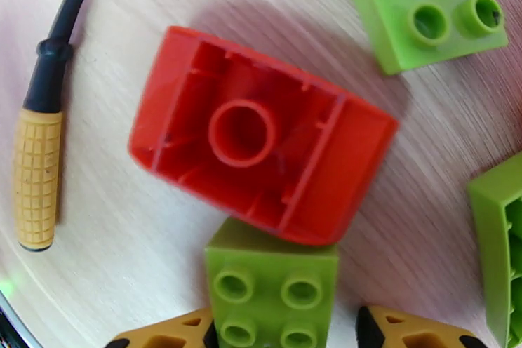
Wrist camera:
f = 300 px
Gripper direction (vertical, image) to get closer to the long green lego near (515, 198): up.
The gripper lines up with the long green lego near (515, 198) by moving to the right.
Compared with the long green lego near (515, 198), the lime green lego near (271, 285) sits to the left in the photo.
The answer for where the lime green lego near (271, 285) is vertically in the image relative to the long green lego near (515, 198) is down.
